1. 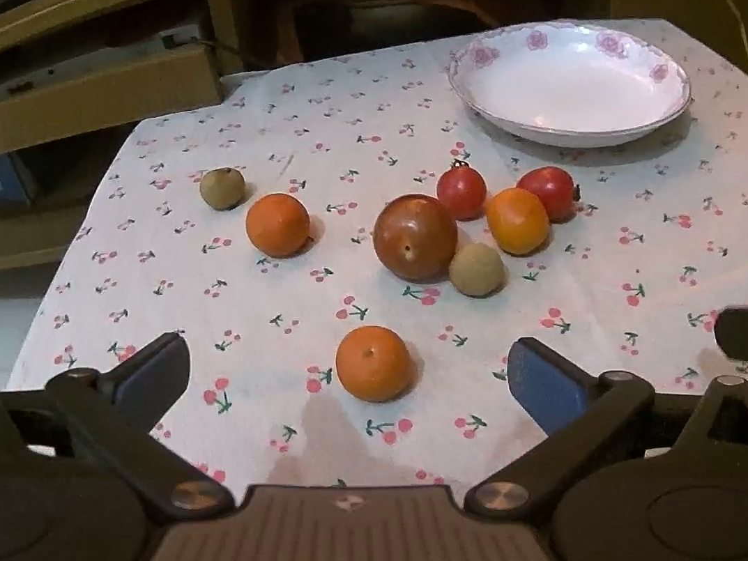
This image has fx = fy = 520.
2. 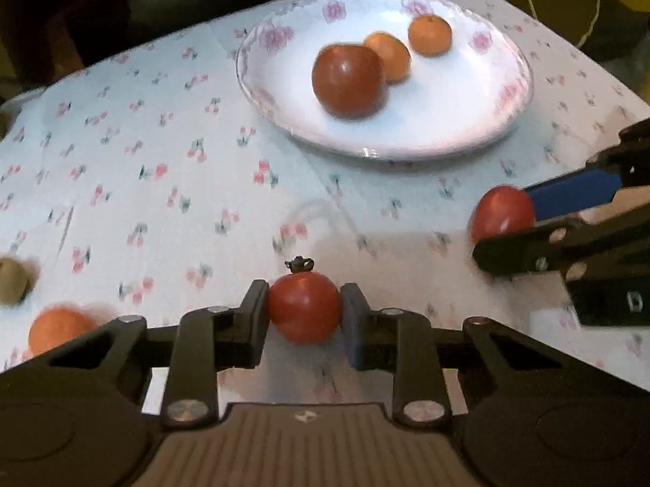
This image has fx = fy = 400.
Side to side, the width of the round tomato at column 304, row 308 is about 0.026 meters.
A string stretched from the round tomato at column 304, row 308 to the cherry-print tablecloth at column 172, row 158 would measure 0.137 meters.
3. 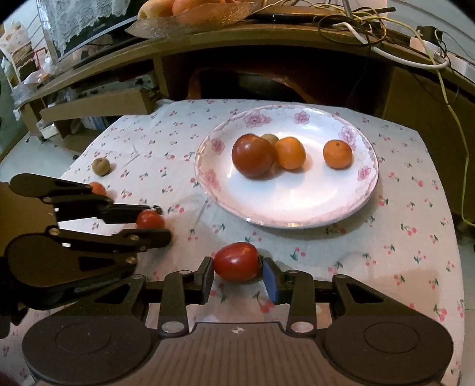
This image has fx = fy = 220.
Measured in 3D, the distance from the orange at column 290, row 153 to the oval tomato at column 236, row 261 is 0.124 meters.
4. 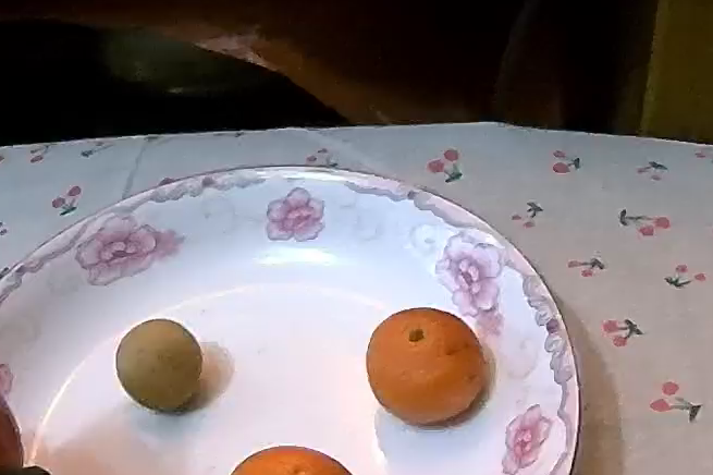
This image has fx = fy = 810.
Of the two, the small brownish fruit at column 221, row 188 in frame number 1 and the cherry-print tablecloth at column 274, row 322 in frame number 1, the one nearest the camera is the cherry-print tablecloth.
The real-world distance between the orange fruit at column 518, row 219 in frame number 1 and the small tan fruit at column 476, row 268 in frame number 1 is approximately 0.036 meters.
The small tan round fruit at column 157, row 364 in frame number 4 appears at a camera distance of 0.227 meters.
